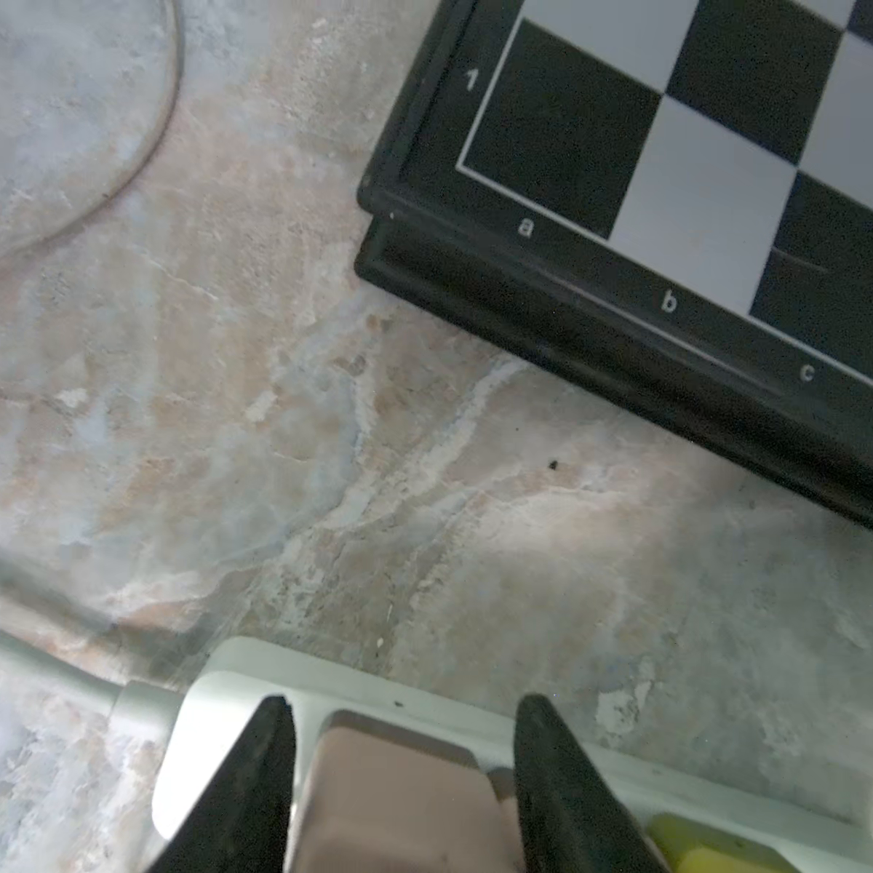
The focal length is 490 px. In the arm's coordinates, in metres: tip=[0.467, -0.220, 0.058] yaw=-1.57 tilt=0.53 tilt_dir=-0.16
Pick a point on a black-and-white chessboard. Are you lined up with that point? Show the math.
Black-and-white chessboard: pixel (837, 168)
Going straight down, the gripper lands at: (384, 637)
Offset right in the picture ≈ 0.110 m
Offset up in the picture ≈ 0.115 m
Picture right, in the arm's axes = (cos(yaw), sin(yaw)) = (cos(-1.57), sin(-1.57)) = (0.001, -1.000)
Picture up, in the arm's axes = (-sin(yaw), cos(yaw)) = (1.000, 0.001)
Move = offset right × picture right + offset up × picture up = 0.110 × (0.001, -1.000) + 0.115 × (1.000, 0.001) = (0.115, -0.110) m
Goal = tip + move = (0.467, -0.220) + (0.115, -0.110) = (0.582, -0.330) m
Length of the move = √(0.115² + (-0.110)²) = 0.159 m
Lined up (within 0.02 m)? 0.159 ≥ 0.02, so no
